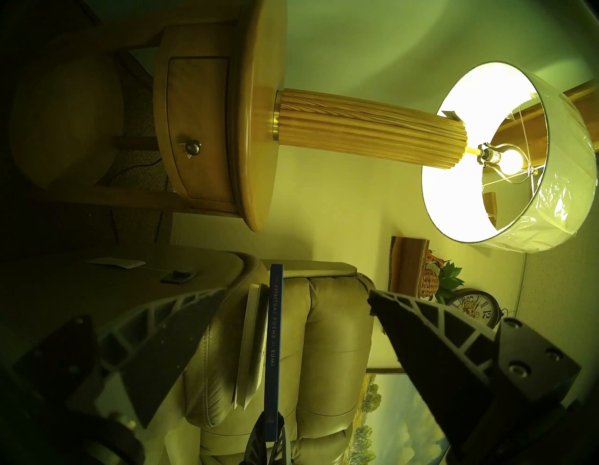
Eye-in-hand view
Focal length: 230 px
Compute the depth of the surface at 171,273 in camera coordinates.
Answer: That's 48.7 cm.
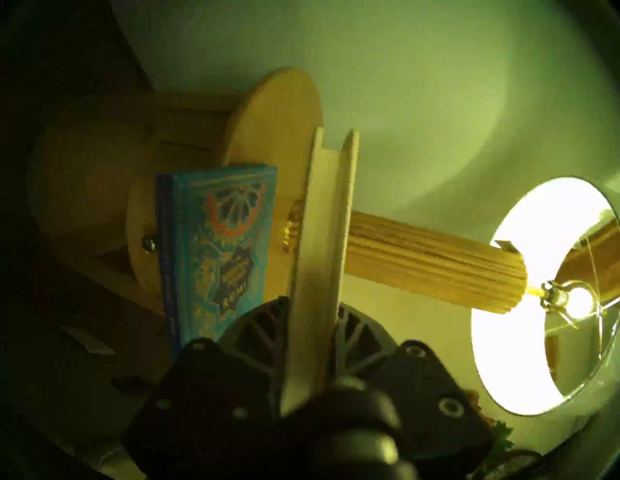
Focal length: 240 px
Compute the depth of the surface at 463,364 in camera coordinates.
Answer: That's 103.0 cm.
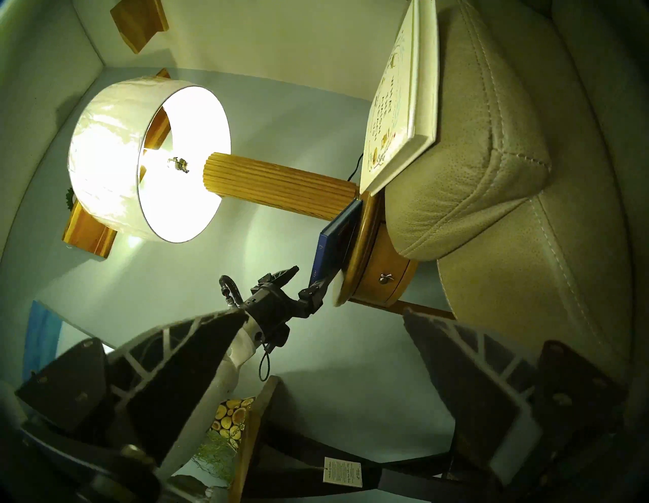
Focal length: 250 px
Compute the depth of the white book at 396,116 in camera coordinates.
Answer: That's 17.6 cm.
